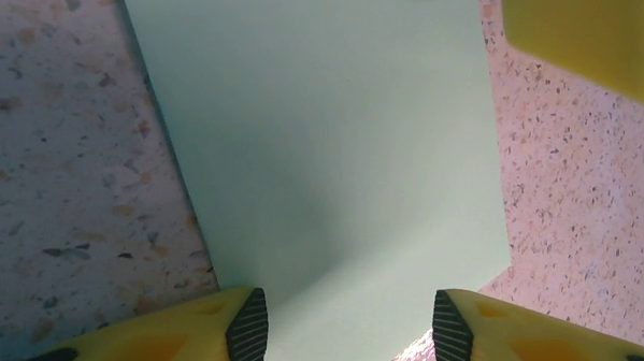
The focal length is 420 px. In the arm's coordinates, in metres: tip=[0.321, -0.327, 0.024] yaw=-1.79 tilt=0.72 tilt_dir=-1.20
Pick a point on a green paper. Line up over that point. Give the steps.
Green paper: pixel (323, 112)
Spot straight below the gripper: (318, 287)
Error right in the picture ≈ 0.001 m
Error up in the picture ≈ 0.043 m
Picture right, in the arm's axes = (cos(yaw), sin(yaw)) = (cos(-1.79), sin(-1.79)) = (-0.217, -0.976)
Picture up, in the arm's axes = (-sin(yaw), cos(yaw)) = (0.976, -0.217)
Move = error right × picture right + error up × picture up = 0.001 × (-0.217, -0.976) + 0.043 × (0.976, -0.217) = (0.042, -0.010) m
Target = tip + move = (0.321, -0.327) + (0.042, -0.010) = (0.363, -0.337) m
Length of the move = √(0.042² + (-0.010)²) = 0.043 m
Lined up before moving (within 0.02 m)? 0.043 ≥ 0.02, so no
